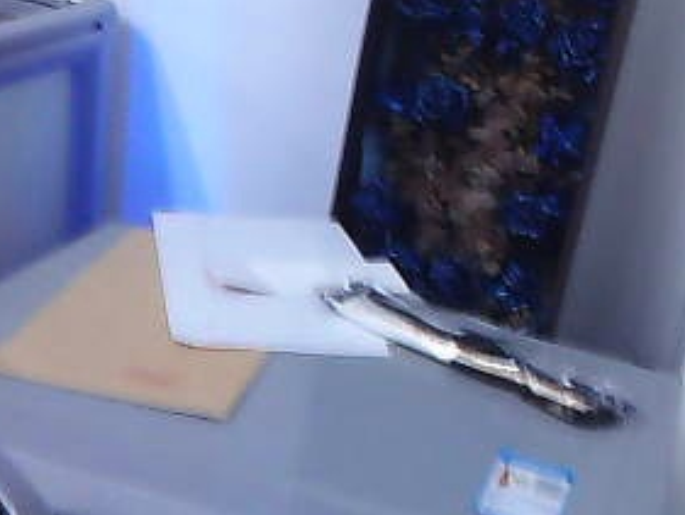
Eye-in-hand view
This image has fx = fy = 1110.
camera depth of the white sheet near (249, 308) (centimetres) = 76.7
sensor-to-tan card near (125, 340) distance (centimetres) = 71.3
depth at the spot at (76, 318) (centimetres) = 73.2
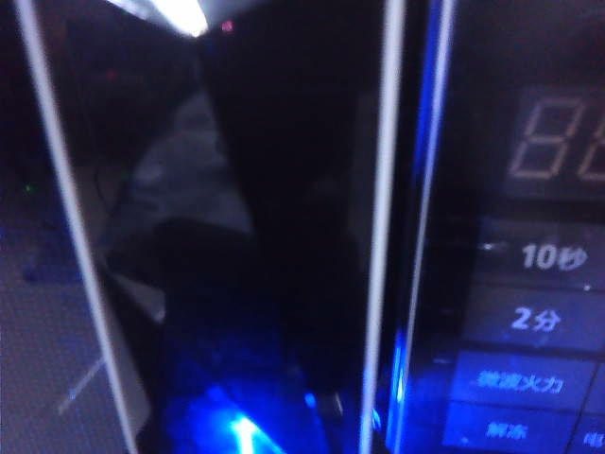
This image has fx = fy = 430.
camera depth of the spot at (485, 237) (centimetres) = 8.1
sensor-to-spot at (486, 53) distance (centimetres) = 6.8
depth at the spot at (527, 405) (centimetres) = 9.6
